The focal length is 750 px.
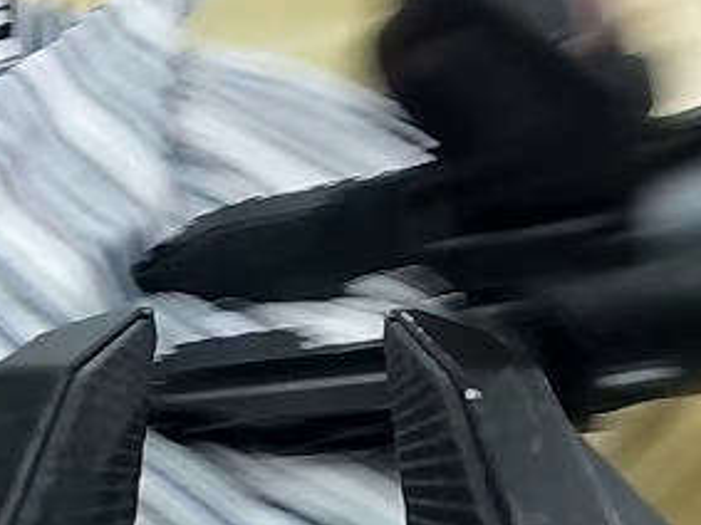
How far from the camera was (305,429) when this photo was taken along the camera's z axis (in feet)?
0.539

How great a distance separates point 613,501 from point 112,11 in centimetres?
21.6

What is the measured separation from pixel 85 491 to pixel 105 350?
0.016 metres

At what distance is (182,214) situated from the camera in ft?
0.674

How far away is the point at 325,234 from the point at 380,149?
8.0cm

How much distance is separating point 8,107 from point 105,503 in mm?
151

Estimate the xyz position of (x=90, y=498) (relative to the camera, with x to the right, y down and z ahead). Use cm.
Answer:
(-2.5, 2.3, 7.0)

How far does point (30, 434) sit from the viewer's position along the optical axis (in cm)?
6.4

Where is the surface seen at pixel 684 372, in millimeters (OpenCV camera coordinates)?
(67, 23, 158)

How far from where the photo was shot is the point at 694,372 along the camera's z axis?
15.8 cm

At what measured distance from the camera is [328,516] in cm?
15.9

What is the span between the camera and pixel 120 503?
0.264 ft

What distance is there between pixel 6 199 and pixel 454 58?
11.4 centimetres

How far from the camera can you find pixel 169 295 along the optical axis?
0.612ft

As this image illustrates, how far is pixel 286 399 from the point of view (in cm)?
15.5

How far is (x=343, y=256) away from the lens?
17.7 centimetres

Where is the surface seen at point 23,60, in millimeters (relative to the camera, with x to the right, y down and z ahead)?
(-90, -56, 203)

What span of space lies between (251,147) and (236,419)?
0.103 metres
